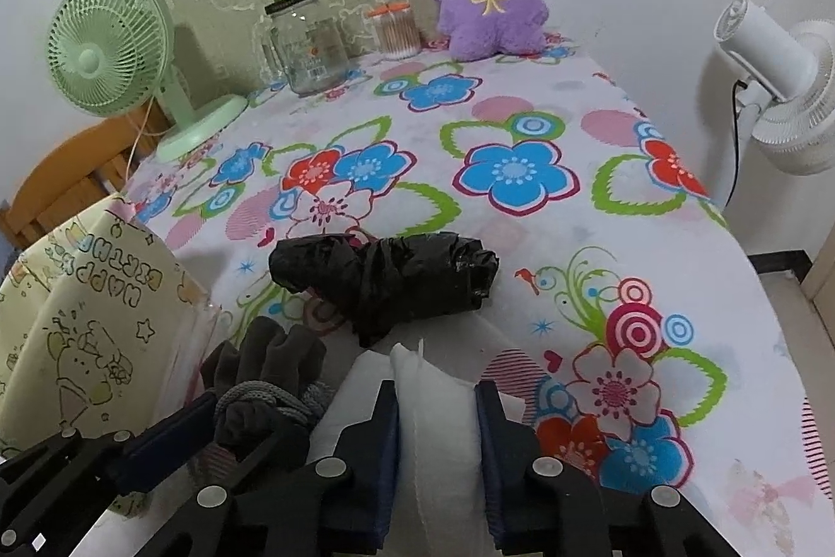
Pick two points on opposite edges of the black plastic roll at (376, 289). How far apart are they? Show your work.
Physical size ~ 9.8 cm
Edge pixels: (282, 287), (489, 292)
Size in the image = sqrt((489 - 282)**2 + (292 - 287)**2) = 207 px
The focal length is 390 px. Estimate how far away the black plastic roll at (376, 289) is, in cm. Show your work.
Depth = focal length * physical size / size in the image = 390 * 9.8 / 207 = 18.5 cm
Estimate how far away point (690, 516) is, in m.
0.06
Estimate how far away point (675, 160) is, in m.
0.23
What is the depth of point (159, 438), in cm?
10.1
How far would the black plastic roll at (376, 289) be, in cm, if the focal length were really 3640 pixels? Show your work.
Depth = focal length * physical size / size in the image = 3640 * 9.8 / 207 = 172.3 cm
